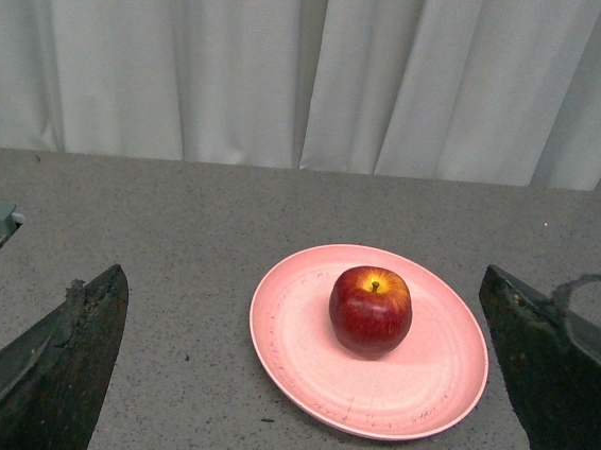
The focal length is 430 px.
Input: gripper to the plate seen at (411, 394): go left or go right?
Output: right
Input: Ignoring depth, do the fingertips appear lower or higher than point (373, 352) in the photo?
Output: higher
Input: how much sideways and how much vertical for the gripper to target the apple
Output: right 0.088 meters, down 0.198 meters
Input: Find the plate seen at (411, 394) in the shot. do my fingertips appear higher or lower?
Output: higher
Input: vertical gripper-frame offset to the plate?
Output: down 0.272 meters
